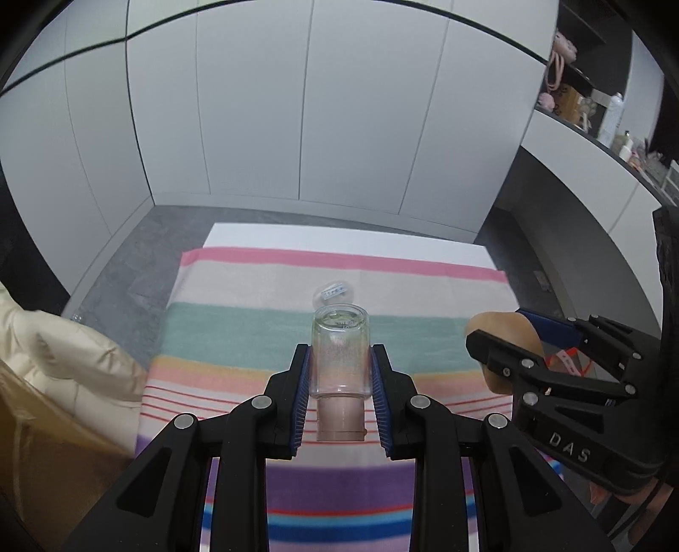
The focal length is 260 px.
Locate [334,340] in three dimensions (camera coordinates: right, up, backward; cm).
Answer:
(-0.1, -2.3, -10.9)

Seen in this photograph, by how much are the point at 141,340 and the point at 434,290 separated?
3.080ft

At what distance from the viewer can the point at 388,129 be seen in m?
0.869

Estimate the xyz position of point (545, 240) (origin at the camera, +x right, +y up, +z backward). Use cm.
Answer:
(130.5, 29.5, -123.1)

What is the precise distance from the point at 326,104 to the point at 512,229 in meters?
1.406

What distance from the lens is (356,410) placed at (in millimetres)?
106

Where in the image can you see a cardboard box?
(38,446)

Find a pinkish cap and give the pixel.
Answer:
(341,418)

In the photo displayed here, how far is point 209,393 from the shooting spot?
0.252m

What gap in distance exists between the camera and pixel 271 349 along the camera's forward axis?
0.299 metres

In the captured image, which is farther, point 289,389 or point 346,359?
point 346,359

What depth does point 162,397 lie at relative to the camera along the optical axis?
23.5 cm

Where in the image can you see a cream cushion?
(63,361)

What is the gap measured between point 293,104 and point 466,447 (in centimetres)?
108.6

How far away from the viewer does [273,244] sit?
41.4cm

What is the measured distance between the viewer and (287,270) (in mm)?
382

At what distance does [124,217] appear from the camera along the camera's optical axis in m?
0.975

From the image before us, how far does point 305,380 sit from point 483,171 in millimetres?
1187

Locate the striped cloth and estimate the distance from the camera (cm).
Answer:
(237,335), 30.5 cm

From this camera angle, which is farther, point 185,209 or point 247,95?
point 185,209
